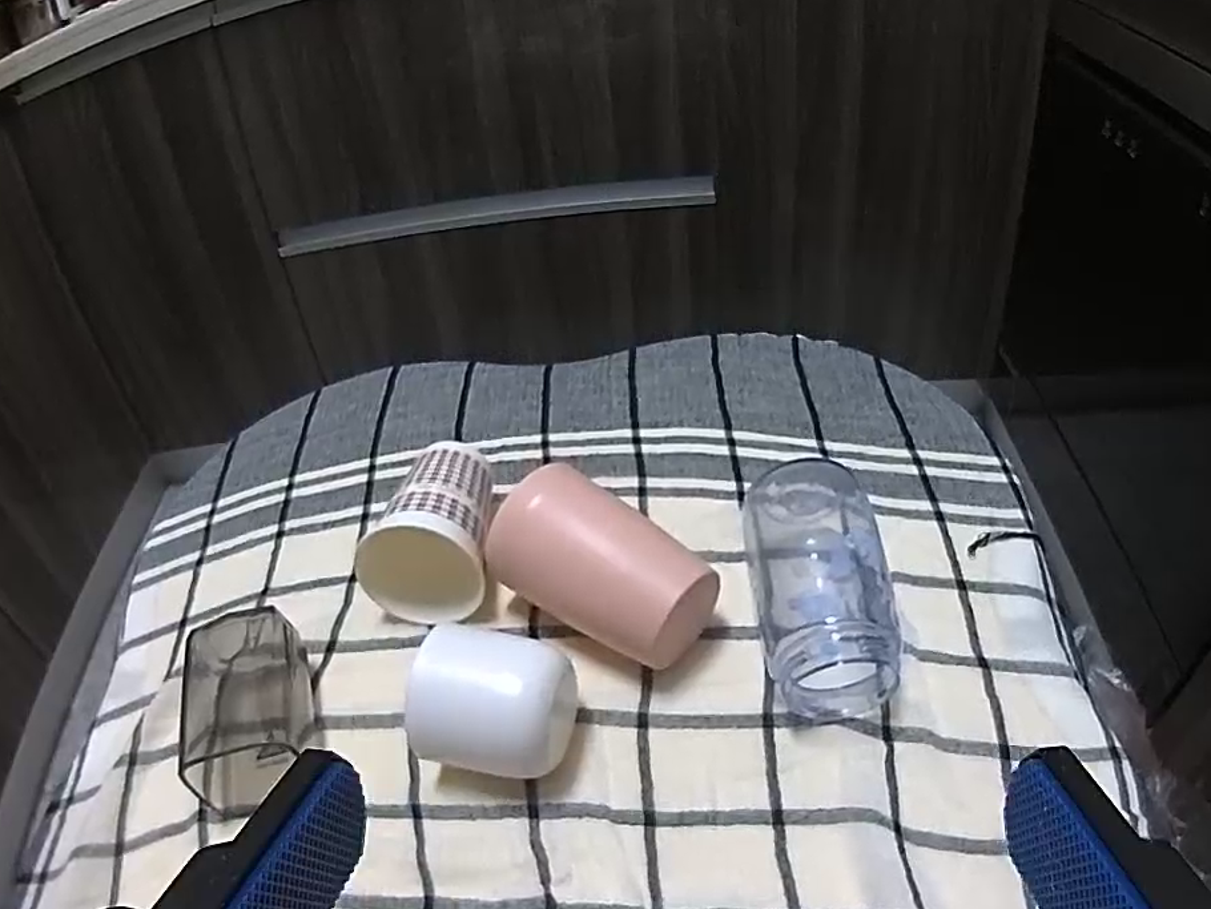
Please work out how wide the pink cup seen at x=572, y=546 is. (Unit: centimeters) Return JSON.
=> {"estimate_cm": 7}
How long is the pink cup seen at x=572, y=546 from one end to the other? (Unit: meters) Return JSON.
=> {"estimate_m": 0.12}
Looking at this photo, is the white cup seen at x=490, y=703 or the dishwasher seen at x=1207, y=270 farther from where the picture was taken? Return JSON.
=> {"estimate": "dishwasher"}
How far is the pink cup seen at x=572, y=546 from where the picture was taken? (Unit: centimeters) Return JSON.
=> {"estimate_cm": 40}
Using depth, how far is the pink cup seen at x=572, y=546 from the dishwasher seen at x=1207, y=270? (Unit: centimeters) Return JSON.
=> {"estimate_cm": 59}
